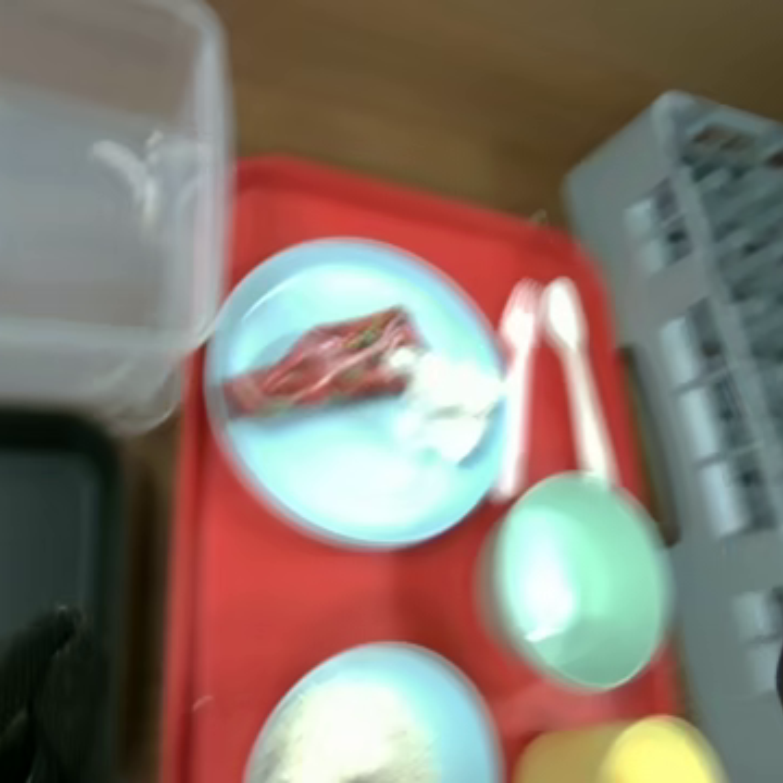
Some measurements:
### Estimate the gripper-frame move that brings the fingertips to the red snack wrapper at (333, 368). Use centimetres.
Left 6.1 centimetres, then down 8.8 centimetres, then forward 28.7 centimetres.

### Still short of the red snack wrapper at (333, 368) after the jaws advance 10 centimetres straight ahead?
Yes.

